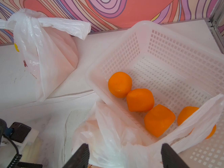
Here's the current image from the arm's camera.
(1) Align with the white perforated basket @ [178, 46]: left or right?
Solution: right
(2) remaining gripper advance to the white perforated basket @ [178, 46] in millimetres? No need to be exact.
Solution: ~284 millimeters
